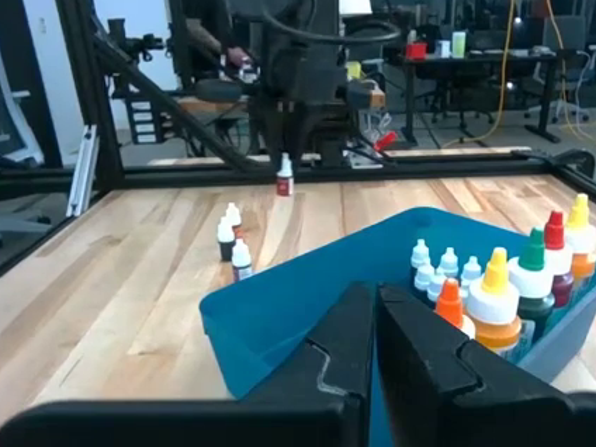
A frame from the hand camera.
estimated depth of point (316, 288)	36.9 cm.
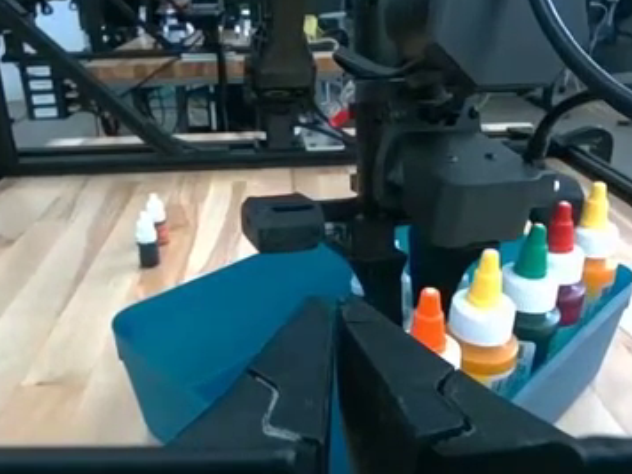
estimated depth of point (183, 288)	32.5 cm.
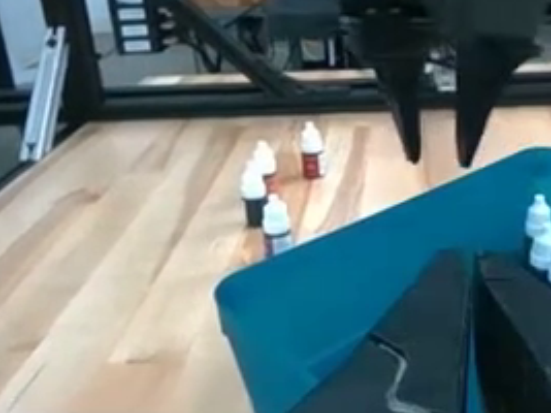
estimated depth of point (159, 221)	56.1 cm.
